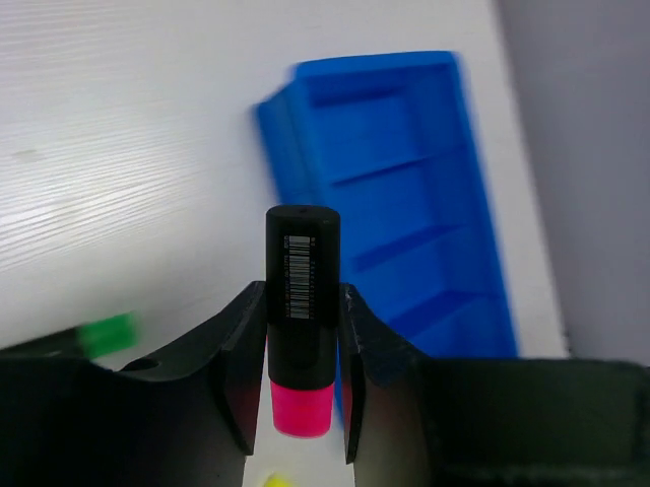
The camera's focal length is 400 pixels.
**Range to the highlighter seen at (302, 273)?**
5.2 inches

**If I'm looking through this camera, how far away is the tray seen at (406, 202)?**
18.0 inches

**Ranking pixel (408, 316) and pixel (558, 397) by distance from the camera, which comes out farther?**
pixel (408, 316)

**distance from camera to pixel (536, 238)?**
24.0 inches

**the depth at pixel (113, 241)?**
11.9 inches

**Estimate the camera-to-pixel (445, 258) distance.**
18.7 inches

